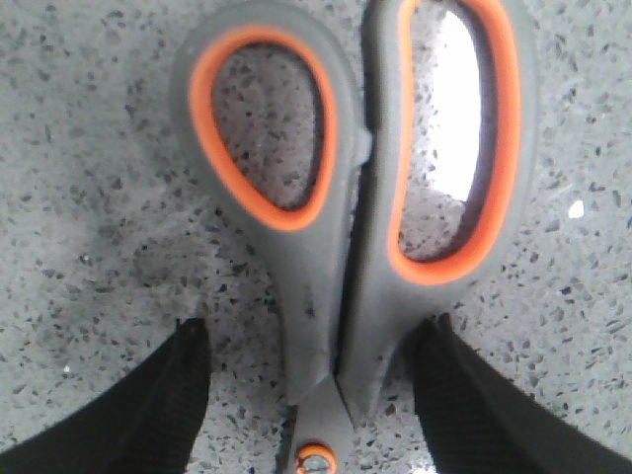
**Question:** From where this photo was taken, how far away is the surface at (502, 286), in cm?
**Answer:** Around 12.3cm.

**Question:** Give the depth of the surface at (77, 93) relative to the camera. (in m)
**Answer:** Around 0.116m.

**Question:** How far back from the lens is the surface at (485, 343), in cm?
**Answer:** About 12.6cm.

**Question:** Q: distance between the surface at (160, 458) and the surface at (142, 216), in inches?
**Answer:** Close to 2.4in.

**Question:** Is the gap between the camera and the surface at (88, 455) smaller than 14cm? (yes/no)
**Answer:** yes

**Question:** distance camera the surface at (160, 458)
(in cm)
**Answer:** It's roughly 8.0cm from the lens.

